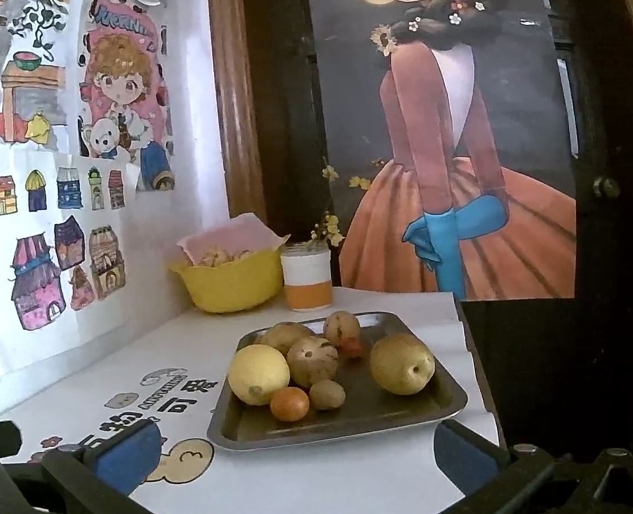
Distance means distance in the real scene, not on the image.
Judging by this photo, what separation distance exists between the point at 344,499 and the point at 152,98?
2.396ft

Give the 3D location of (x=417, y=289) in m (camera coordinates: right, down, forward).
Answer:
(0.243, 0.075, 1.003)

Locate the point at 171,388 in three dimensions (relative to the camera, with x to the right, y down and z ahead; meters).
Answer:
(-0.156, 0.138, 0.419)

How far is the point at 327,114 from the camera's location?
3.249 feet

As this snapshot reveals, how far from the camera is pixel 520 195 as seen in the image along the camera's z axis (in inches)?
35.81

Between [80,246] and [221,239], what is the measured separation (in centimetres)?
26.6

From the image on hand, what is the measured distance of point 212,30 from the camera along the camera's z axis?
0.798 meters

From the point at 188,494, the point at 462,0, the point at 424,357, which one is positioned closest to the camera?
the point at 188,494

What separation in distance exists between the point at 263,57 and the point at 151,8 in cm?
29.5

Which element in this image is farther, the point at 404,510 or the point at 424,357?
the point at 424,357

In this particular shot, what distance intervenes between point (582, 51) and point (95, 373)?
121.4 centimetres

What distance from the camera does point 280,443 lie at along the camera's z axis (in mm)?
273

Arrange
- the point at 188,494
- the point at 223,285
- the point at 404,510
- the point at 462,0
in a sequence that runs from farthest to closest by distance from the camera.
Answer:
the point at 462,0
the point at 223,285
the point at 188,494
the point at 404,510

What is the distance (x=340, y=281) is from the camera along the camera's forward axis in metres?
1.053

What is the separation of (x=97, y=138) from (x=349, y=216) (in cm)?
61.6

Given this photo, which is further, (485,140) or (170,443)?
(485,140)

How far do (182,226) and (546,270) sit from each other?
32.69 inches

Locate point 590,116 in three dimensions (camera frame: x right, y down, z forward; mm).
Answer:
(667, -371, 835)

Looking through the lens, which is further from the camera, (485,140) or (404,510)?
(485,140)

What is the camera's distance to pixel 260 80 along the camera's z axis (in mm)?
869

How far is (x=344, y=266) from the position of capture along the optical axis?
1041 mm

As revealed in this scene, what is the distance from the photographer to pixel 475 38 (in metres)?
0.875

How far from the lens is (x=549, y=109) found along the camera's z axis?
0.860 m
